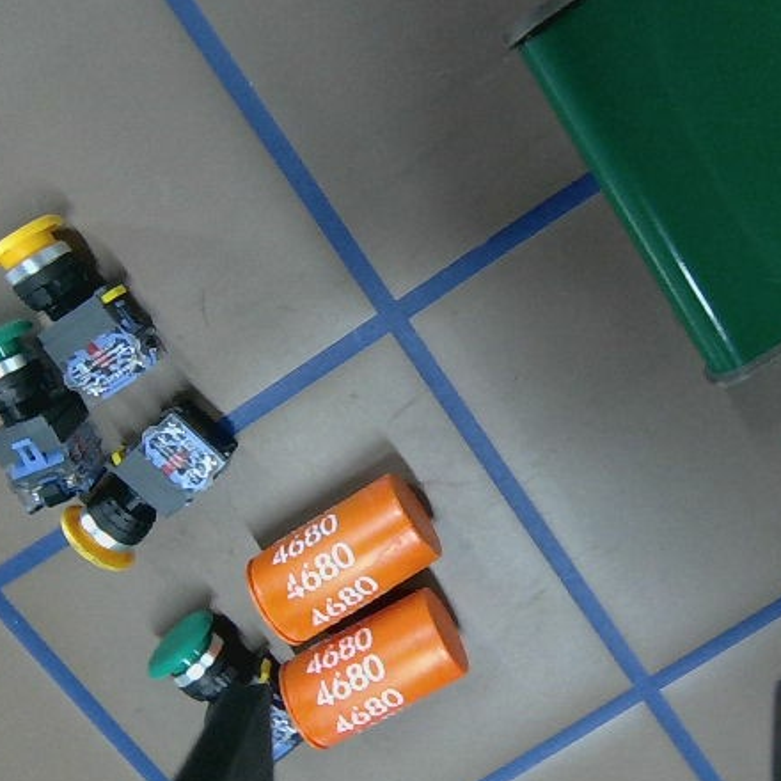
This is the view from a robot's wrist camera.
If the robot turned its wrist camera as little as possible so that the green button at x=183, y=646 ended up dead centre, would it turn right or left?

Left.

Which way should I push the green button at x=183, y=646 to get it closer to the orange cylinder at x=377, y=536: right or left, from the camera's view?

Right.

